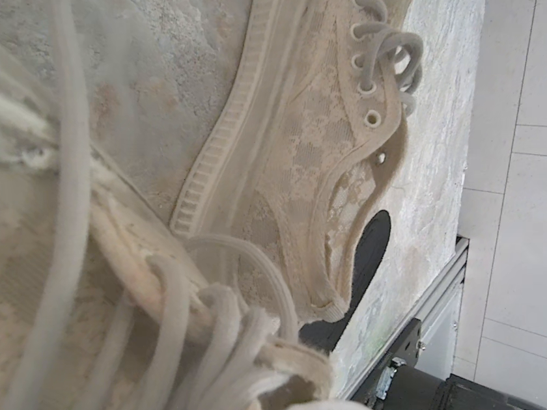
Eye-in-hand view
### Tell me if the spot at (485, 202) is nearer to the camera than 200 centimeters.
yes

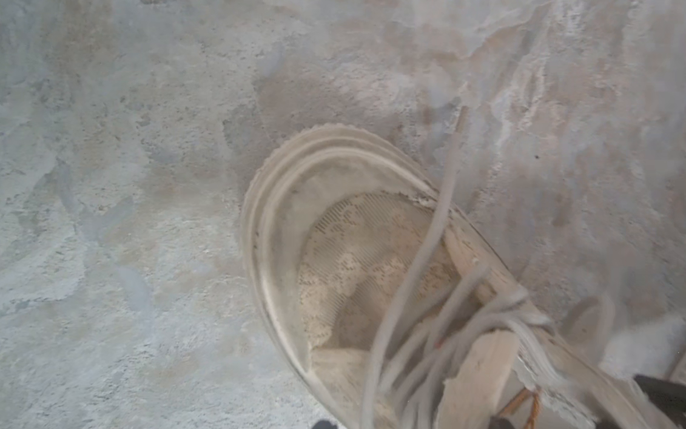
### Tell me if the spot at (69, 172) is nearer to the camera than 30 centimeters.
yes

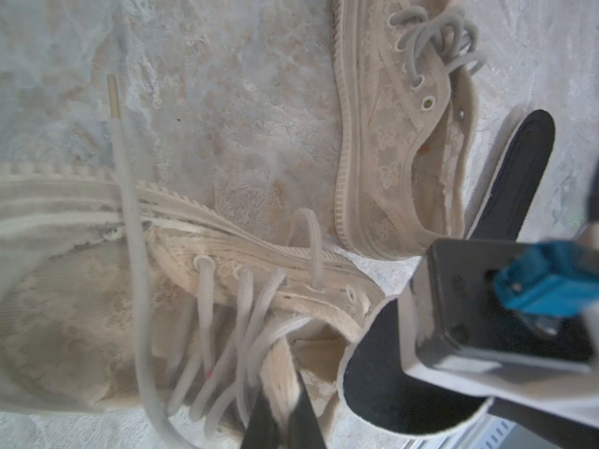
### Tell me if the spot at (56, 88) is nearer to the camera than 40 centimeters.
yes

